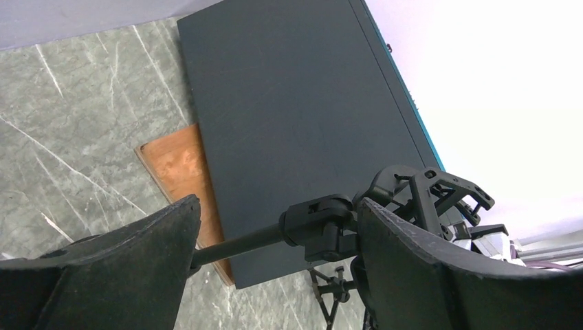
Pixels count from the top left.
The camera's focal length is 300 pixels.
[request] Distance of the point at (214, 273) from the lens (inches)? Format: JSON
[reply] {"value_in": 15.8}
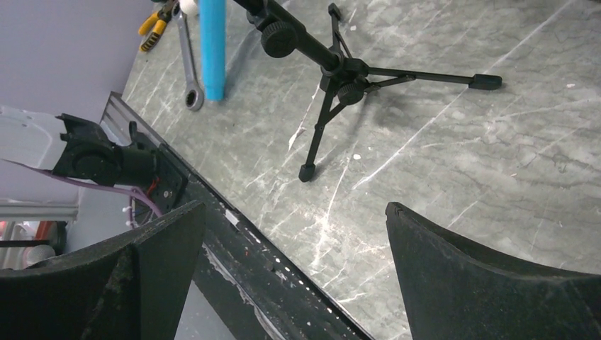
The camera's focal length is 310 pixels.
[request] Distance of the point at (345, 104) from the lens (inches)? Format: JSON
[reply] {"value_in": 10.4}
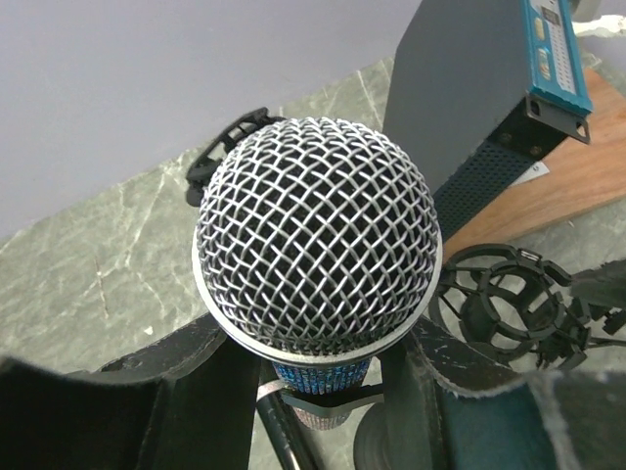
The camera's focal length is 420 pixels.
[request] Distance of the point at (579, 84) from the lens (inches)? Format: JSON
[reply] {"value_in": 9.8}
